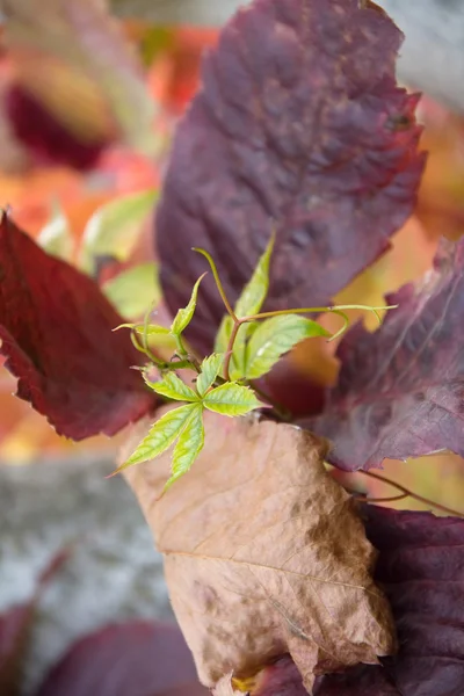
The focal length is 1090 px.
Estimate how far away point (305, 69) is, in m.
0.324
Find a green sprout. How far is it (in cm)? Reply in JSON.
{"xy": [224, 365], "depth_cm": 29.3}
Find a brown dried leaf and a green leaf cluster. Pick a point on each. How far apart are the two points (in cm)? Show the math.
Brown dried leaf: pixel (265, 553), depth ~ 27.7 cm
Green leaf cluster: pixel (189, 414), depth ~ 27.5 cm
Gap in the image plane ~ 4.0 cm
Depth gap = 27.7 - 27.5 = 0.2 cm
Total distance = sqrt(gap in the image plane**2 + depth gap**2) = sqrt(4.0**2 + 0.2**2) = 4.0 cm
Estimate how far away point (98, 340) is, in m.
0.329
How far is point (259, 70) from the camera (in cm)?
33.6
